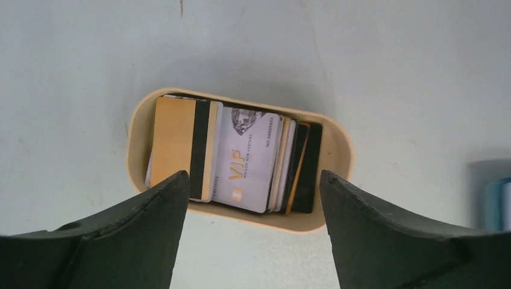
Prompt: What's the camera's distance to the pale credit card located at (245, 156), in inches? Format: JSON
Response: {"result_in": 8.8}

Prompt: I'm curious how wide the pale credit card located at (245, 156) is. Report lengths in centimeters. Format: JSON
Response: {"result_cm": 5.2}

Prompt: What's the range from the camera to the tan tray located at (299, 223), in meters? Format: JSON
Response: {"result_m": 0.228}

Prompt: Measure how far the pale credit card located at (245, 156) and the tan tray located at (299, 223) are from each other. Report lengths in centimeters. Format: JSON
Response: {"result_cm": 7.5}

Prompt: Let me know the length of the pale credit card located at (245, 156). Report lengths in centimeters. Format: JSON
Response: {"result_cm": 8.5}

